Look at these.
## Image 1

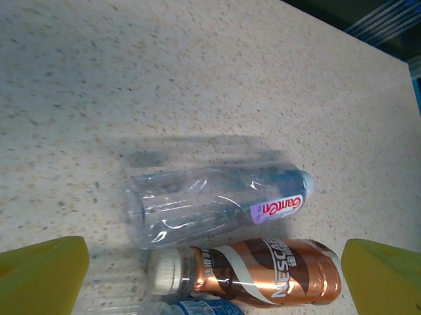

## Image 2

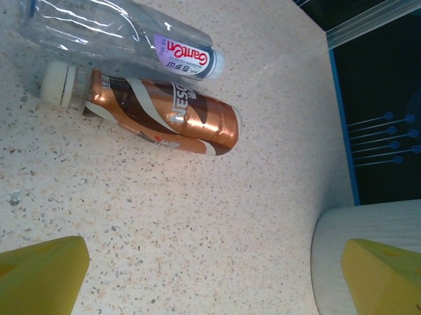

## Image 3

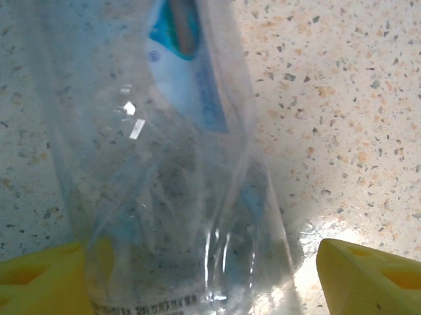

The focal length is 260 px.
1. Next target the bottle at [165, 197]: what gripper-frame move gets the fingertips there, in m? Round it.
left: 0.02 m, up: 0.01 m, forward: 0.02 m
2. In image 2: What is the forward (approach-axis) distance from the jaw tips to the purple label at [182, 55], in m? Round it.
0.18 m
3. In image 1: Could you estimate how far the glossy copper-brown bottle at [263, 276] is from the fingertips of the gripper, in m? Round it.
0.12 m
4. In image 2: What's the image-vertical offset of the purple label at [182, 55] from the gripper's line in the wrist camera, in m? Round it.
up: 0.05 m
